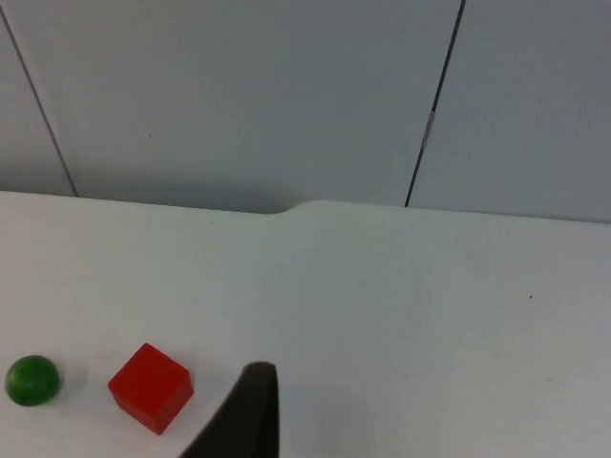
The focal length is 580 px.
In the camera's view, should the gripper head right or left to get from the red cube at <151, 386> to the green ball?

left

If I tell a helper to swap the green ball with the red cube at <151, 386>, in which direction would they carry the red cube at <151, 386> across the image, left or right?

left

